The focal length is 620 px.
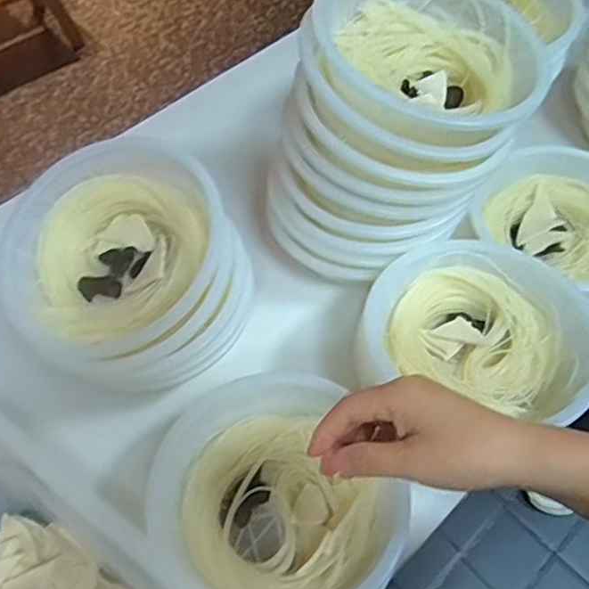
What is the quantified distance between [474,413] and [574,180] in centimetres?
41.1

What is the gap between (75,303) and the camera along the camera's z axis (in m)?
0.516

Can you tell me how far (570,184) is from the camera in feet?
2.174

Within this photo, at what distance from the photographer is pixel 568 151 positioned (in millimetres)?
672

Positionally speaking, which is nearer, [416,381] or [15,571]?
[416,381]

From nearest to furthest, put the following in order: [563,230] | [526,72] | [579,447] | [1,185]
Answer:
[579,447], [526,72], [563,230], [1,185]

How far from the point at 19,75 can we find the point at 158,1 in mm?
576

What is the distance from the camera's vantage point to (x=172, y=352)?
1.690 feet

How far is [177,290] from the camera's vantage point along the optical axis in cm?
49.1

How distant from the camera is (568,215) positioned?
66.9 cm

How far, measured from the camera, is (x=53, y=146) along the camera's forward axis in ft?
6.491

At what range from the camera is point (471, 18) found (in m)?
0.523

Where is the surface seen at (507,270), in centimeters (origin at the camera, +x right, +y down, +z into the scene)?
(18.8, -2.1, 54.5)

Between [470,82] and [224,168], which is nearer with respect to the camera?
[470,82]

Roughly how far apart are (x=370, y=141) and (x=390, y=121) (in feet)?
0.069

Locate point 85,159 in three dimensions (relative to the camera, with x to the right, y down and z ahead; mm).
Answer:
(-178, -114, 536)

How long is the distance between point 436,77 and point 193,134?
1.000ft

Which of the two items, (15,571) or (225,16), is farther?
(225,16)

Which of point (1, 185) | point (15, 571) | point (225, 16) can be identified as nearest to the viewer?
point (15, 571)

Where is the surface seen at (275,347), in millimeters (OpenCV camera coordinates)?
(-18, 53, 621)

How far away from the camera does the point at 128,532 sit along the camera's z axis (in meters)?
0.421

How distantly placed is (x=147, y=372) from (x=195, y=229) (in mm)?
125

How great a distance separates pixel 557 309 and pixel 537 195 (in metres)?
0.194
